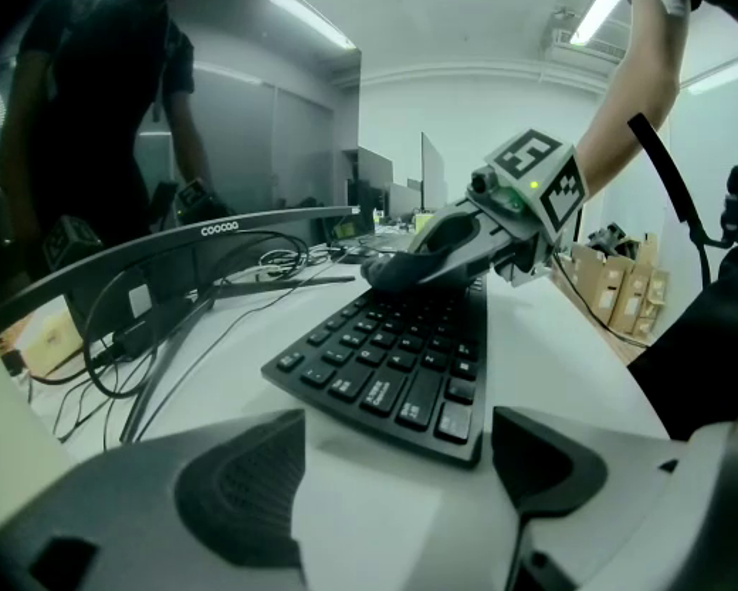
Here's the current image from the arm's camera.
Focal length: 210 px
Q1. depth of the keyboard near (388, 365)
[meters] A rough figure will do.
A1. 0.12

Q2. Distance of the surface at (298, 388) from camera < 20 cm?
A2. yes

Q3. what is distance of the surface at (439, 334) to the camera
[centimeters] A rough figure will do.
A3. 15

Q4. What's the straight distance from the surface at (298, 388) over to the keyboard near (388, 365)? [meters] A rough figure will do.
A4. 0.05

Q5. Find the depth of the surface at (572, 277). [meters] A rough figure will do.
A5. 1.23

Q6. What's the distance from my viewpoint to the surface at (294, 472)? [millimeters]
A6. 66

